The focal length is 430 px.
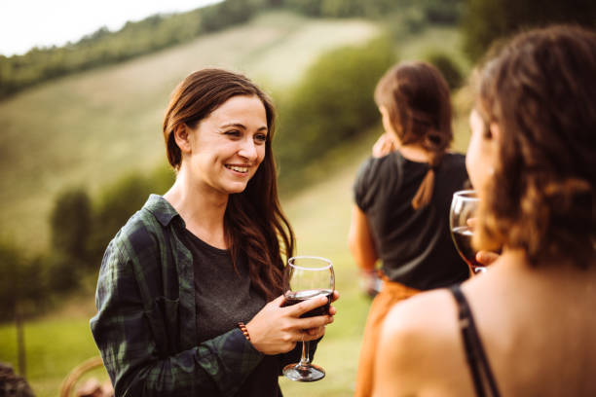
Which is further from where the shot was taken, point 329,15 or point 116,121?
point 329,15

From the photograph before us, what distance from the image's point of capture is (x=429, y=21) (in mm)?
9062

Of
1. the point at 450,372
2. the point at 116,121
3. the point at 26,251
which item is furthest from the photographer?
the point at 116,121

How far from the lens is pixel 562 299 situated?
2.93 ft

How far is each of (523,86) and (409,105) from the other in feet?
5.57

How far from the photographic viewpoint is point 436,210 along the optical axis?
2479mm

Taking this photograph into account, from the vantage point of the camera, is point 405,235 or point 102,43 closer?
point 405,235

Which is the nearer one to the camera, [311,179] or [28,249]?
[28,249]

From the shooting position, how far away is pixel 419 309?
0.87m

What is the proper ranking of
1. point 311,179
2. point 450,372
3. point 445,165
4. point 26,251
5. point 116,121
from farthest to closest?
1. point 311,179
2. point 116,121
3. point 26,251
4. point 445,165
5. point 450,372

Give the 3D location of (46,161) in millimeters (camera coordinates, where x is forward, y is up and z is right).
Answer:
(6582, 577, -3875)

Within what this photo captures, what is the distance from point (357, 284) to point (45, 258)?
5.03 m

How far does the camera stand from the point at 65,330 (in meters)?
6.11

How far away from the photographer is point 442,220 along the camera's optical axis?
97.4 inches

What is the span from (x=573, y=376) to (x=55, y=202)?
7143mm

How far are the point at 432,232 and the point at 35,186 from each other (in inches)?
239

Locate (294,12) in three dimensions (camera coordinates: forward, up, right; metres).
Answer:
(8.70, 3.79, -0.07)

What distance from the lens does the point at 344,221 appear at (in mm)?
8438

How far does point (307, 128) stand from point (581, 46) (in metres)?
8.12

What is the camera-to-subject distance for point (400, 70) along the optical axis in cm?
255

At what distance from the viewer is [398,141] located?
258 cm

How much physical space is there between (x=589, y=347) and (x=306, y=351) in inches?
38.5

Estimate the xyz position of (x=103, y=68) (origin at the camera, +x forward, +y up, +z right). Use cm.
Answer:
(713, 217, -324)
